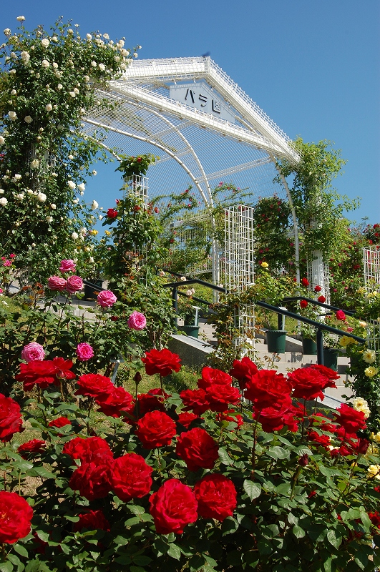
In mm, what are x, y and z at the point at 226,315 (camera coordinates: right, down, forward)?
(416, 339, 6035)

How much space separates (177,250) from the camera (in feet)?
48.1

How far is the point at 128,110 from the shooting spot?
1136 cm

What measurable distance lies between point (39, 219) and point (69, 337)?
3.39 metres

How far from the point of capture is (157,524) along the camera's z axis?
1.29 m

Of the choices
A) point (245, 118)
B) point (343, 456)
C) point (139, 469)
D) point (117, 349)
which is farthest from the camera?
point (245, 118)

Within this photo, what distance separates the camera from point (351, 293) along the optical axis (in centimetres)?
1289

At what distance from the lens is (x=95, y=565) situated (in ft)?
4.82

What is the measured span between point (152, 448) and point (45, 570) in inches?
16.7

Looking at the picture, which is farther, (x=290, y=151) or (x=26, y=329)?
(x=290, y=151)

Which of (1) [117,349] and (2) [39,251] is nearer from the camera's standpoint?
(1) [117,349]

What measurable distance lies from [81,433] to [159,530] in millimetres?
781

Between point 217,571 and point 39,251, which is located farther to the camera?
point 39,251

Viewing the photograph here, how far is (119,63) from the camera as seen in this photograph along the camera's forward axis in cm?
758

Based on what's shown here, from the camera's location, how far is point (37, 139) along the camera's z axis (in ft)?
22.1

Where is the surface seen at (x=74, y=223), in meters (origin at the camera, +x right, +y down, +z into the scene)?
(-1.53, -0.83, 7.00)

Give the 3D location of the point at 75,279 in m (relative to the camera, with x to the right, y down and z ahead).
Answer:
(-0.77, -0.04, 3.54)

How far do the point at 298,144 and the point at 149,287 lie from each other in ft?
29.0

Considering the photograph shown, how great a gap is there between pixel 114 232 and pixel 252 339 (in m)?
2.03

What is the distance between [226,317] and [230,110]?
7400mm

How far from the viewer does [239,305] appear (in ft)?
19.7

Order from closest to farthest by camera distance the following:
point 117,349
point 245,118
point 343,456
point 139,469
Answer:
point 139,469 < point 343,456 < point 117,349 < point 245,118

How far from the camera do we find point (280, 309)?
5.89 m
